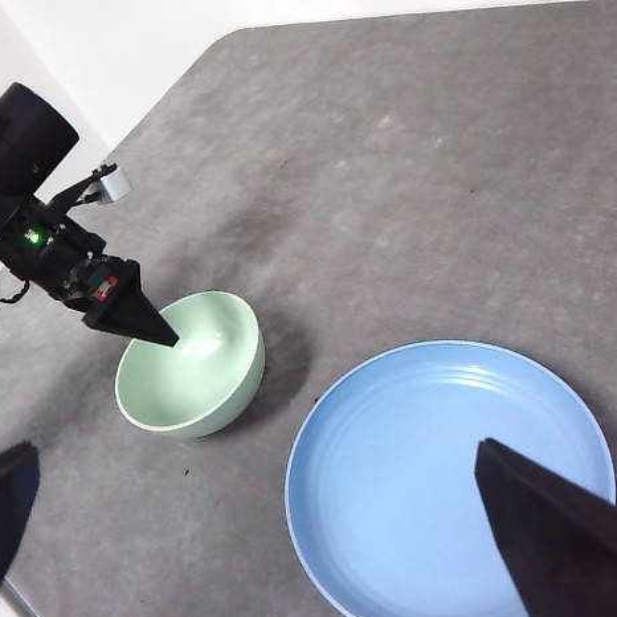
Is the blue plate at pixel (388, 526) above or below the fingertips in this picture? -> The blue plate at pixel (388, 526) appears below the fingertips in the picture.
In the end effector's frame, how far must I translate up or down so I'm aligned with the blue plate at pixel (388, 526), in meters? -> The gripper should go 0.193m down.
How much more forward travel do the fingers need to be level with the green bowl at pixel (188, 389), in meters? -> Close to 0.366m.
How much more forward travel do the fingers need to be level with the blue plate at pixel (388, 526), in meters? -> Close to 0.205m.
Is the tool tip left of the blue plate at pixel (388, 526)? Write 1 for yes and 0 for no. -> 1
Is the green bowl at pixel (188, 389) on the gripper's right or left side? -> My answer: left.
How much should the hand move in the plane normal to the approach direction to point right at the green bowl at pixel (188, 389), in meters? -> Move the gripper 0.061m left and 0.181m down.
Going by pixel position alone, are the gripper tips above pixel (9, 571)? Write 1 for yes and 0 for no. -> 1.
